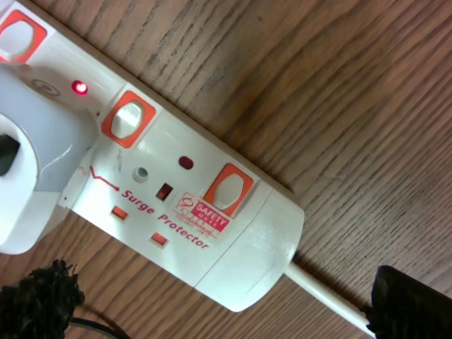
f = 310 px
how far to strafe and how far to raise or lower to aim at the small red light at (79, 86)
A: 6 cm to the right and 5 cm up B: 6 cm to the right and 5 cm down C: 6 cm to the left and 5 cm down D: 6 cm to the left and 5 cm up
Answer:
D
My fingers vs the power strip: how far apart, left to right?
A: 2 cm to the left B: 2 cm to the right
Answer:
A
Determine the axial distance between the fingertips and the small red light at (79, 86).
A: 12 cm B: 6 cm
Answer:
B
